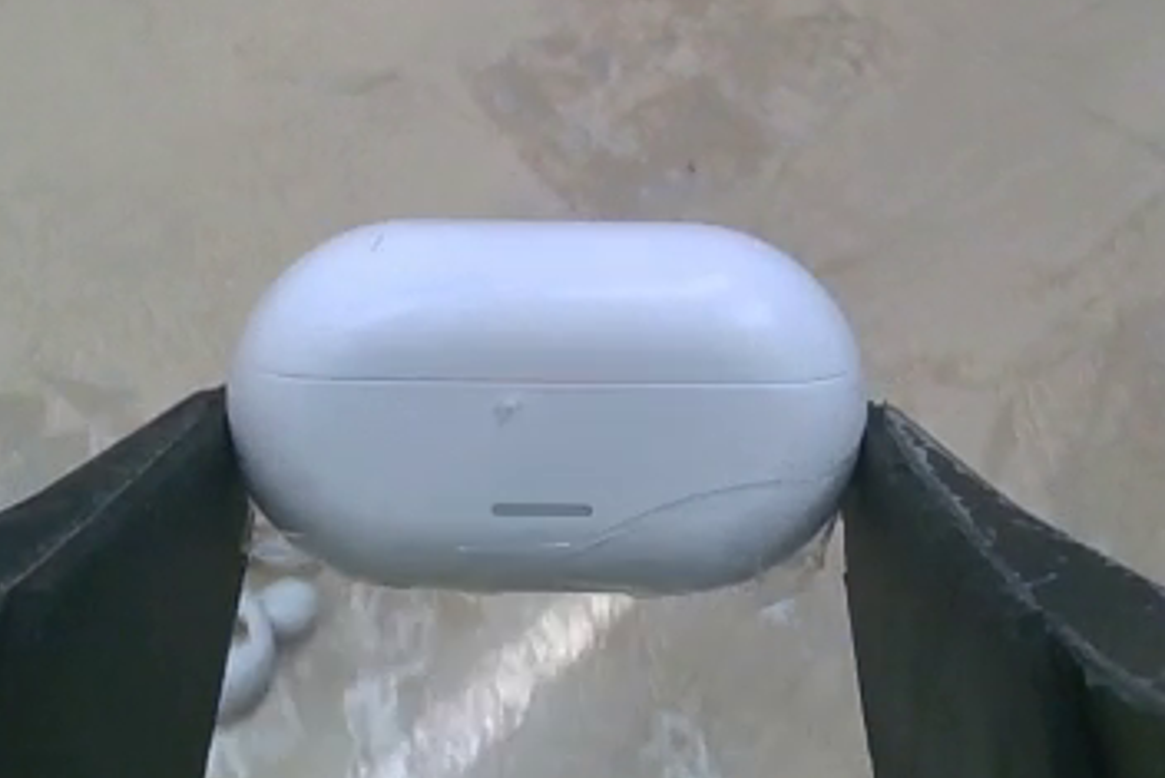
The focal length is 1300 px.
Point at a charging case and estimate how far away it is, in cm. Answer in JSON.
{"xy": [547, 398], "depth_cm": 12.9}
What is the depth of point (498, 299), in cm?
13.0
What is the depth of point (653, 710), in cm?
29.5
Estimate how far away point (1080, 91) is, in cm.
45.9
